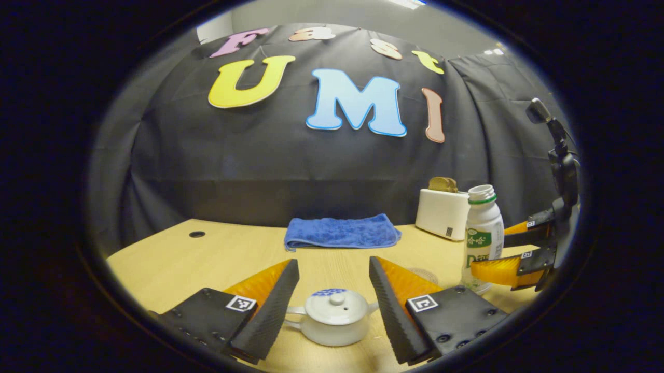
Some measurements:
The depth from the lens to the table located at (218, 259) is 28.9 centimetres.
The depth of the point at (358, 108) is 55.4 centimetres.
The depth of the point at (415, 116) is 59.2 centimetres.
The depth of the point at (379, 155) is 58.2 centimetres.
